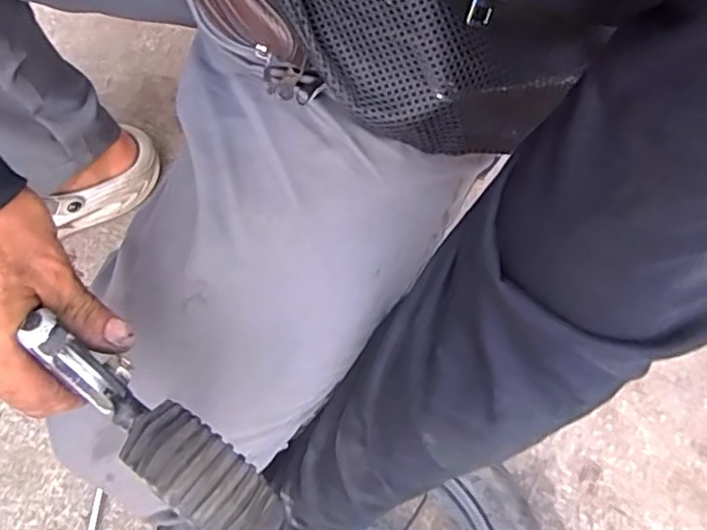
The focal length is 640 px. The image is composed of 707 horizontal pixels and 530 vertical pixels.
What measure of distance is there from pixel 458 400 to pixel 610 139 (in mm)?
158

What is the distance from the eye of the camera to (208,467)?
24.3 cm

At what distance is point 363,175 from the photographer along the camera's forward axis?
381 millimetres

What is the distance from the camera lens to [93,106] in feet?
1.974

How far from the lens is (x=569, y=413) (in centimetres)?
32.5

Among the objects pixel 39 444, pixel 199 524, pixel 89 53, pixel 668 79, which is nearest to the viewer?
pixel 668 79

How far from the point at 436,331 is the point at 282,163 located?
0.446ft

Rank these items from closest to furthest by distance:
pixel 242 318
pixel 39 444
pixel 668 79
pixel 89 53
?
pixel 668 79
pixel 242 318
pixel 39 444
pixel 89 53

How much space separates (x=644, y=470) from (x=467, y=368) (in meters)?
0.459

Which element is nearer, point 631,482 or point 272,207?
point 272,207

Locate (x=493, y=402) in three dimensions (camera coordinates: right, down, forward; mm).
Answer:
(64, 65, 322)

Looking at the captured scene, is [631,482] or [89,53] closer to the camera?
[631,482]

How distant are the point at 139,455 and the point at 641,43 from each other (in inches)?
9.07

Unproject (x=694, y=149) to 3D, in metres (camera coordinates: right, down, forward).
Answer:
(0.104, -0.037, 0.218)

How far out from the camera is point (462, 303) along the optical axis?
0.322m

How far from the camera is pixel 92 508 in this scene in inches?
24.28

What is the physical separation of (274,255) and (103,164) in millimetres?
380

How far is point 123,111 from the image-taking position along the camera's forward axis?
766mm

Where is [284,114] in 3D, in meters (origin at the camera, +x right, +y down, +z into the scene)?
(-0.046, -0.098, 0.411)

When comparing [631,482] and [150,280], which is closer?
[150,280]

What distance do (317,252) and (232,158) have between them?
83 millimetres

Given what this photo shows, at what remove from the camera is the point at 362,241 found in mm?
382

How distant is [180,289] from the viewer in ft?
1.199
